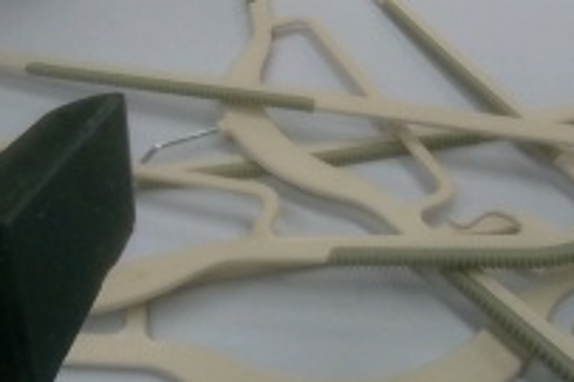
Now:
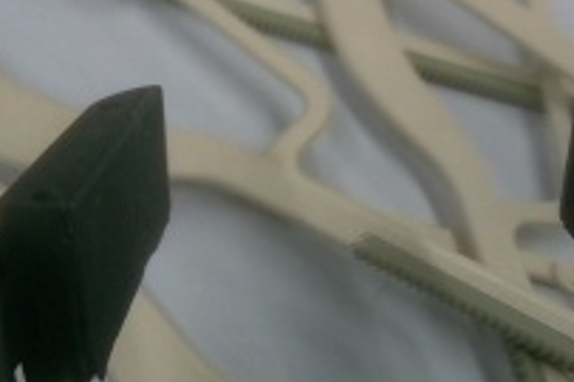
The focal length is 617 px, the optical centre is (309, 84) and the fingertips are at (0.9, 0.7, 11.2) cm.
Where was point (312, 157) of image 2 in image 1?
[279, 231]
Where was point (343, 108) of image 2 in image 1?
[286, 202]
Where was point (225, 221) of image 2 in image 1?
[244, 293]
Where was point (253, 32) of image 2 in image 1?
[209, 176]
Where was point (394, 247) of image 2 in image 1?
[353, 247]
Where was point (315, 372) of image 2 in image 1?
[339, 348]
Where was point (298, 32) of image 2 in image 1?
[237, 171]
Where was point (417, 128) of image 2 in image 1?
[335, 189]
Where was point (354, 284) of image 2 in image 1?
[341, 295]
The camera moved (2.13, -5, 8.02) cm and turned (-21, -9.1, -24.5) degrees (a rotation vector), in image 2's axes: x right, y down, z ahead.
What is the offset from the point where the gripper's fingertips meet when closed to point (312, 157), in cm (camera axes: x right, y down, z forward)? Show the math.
Match in image 1: (279, 231)
Lens distortion: small
Corrected for the turn = (279, 231) rotated by (21, 9.1, 24.5) degrees = (365, 4)
Disparity in y = 4 - 157 = -153 px
Pixels from centre = 4 - 84 = -80 px
Depth = (focal length * move down - pixels from centre * move ahead) / disparity = (617 * (-5) - (-80) * 8.02) / (-153) = (-3085 - (-641.6)) / (-153) = -2443.4 / (-153) = 16.0 cm
Right of the camera = (x - centre x) * depth / focal length = (312 - 309) * 16.0 / 617 = 0.1 cm
Down from the camera = (y - centre y) * depth / focal length = (157 - 84) * 16.0 / 617 = 1.9 cm
Offset = (right, down, depth) - fingertips = (0.1, 1.9, 16.0) - (0.9, 0.7, 11.2) = (-0.8, 1.2, 4.8) cm
If I closed now, would that point be between the fingertips? no
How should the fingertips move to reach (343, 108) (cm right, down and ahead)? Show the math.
Match in image 1: (286, 202)
Lens distortion: small
Corrected for the turn = (286, 202) rotated by (21, 9.1, 24.5) degrees = (384, -19)
Disparity in y = -19 - 108 = -127 px
Pixels from centre = -19 - 84 = -103 px
Depth = (focal length * move down - pixels from centre * move ahead) / disparity = (617 * (-5) - (-103) * 8.02) / (-127) = (-3085 - (-826.06)) / (-127) = -2258.94 / (-127) = 17.8 cm
Right of the camera = (x - centre x) * depth / focal length = (343 - 309) * 17.8 / 617 = 1.0 cm
Down from the camera = (y - centre y) * depth / focal length = (108 - 84) * 17.8 / 617 = 0.7 cm
Offset = (right, down, depth) - fingertips = (1.0, 0.7, 17.8) - (0.9, 0.7, 11.2) = (0.1, 0.0, 6.6) cm
If I closed now, would that point be between the fingertips? no
